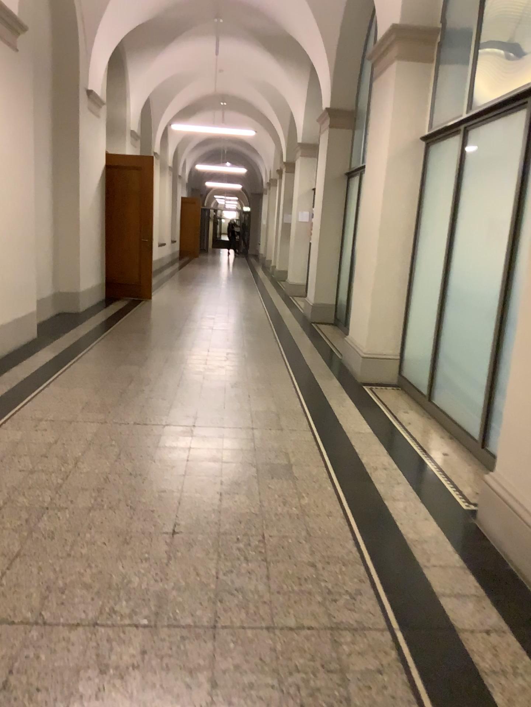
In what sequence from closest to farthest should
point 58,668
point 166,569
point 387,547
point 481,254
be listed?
point 58,668 < point 166,569 < point 387,547 < point 481,254

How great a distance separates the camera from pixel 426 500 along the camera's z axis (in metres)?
3.09

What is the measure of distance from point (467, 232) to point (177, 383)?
256cm

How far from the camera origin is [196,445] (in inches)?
144

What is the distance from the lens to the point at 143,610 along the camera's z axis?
206 cm

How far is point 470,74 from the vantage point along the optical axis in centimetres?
408

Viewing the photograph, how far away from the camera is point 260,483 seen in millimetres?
3162

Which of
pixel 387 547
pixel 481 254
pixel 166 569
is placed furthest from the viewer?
pixel 481 254

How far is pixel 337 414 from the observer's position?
175 inches

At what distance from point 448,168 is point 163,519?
3324 millimetres

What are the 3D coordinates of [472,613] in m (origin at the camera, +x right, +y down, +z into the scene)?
(0.77, 0.98, 2.15)

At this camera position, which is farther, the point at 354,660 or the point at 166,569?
the point at 166,569

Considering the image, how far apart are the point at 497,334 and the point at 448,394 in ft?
3.33

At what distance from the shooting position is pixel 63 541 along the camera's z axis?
8.08 ft

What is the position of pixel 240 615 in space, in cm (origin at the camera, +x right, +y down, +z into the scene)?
(-8, 95, 207)

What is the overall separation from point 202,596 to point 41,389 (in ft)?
9.30

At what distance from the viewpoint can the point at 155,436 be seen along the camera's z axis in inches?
147

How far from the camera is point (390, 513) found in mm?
2885

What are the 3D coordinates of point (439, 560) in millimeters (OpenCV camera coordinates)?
(743, 913, 2488)

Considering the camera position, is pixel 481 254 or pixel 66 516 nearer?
pixel 66 516

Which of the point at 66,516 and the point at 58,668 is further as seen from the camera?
the point at 66,516

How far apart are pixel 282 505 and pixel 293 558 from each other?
18.7 inches

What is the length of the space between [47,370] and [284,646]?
12.1 feet
